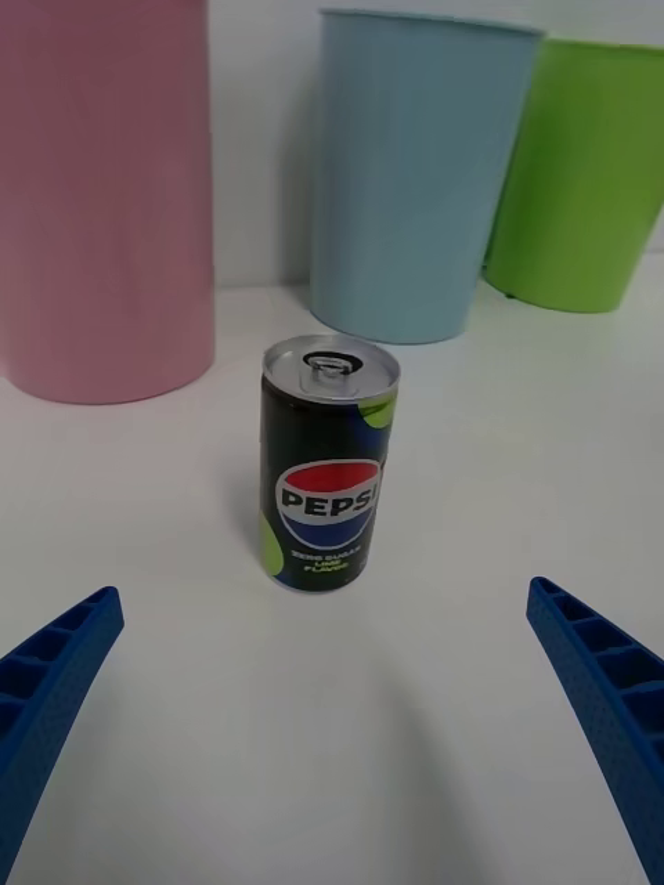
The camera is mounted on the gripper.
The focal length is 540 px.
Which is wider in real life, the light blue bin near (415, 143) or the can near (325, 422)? The light blue bin
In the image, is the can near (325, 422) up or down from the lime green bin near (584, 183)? Down
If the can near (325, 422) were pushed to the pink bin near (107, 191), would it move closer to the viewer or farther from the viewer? Farther
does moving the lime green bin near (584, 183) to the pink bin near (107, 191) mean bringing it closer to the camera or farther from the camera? Closer
